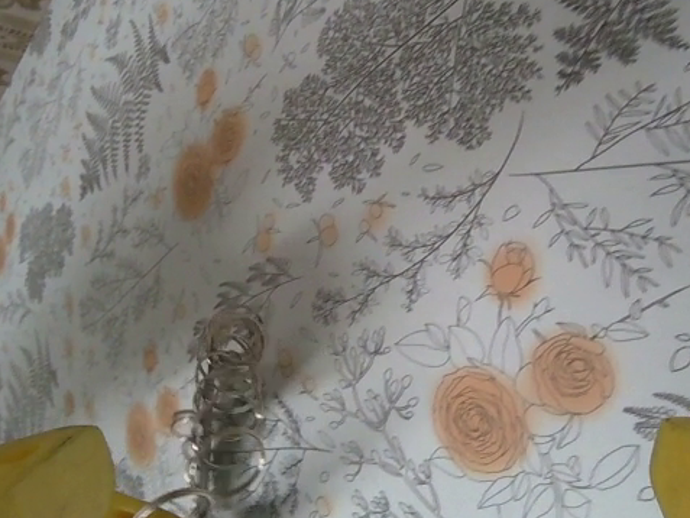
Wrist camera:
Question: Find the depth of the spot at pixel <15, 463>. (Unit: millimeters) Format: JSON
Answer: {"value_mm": 80}

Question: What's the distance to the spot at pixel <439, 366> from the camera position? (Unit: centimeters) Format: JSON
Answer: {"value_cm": 21.8}

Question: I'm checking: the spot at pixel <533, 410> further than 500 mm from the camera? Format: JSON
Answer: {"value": false}

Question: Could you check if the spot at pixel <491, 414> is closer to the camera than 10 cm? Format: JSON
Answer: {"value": false}

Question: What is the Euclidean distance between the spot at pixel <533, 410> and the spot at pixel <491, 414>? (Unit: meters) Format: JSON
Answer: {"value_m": 0.017}

